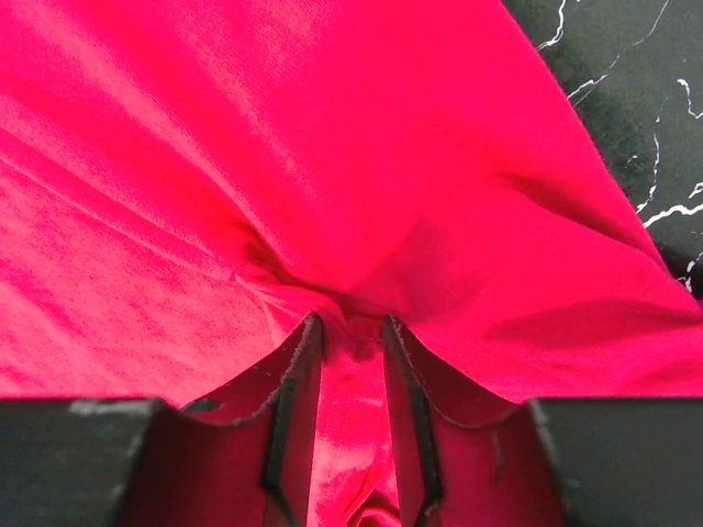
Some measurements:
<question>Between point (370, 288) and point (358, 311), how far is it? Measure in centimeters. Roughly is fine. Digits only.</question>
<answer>1</answer>
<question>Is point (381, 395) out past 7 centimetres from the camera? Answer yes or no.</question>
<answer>Yes</answer>
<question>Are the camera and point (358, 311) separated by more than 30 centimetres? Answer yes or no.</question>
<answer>No</answer>
